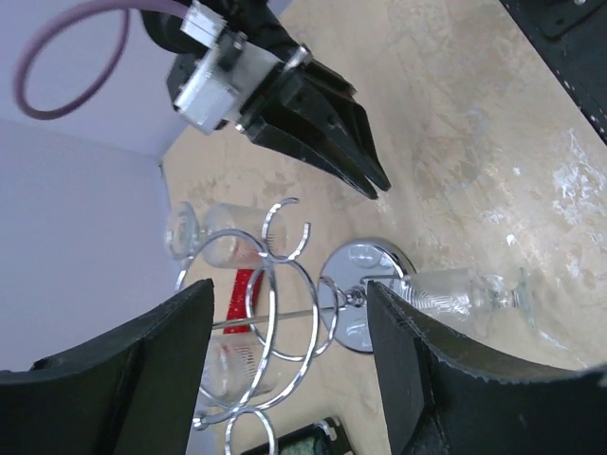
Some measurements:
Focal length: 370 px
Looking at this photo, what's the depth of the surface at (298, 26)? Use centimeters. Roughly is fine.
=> It's about 61 centimeters away.
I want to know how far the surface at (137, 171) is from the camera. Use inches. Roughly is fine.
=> 34 inches from the camera.
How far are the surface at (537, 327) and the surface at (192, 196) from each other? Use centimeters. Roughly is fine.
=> About 66 centimeters, straight-line.
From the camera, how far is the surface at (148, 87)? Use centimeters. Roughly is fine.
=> The depth is 74 centimeters.
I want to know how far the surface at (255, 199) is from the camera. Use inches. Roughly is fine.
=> Roughly 25 inches from the viewpoint.
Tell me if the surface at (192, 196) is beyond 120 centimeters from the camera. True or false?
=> False.
